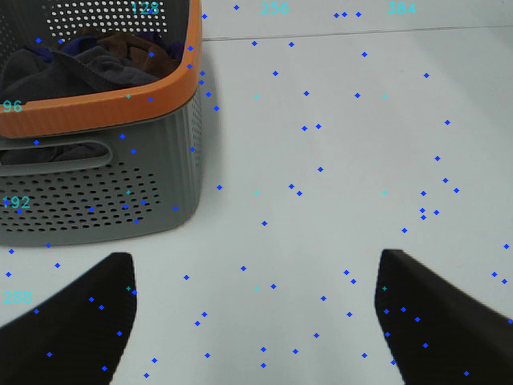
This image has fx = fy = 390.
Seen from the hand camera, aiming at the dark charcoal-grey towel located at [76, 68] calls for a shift up.
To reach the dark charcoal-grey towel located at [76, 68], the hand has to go left.
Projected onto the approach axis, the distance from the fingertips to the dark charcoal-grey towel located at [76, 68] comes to 32.5 cm.
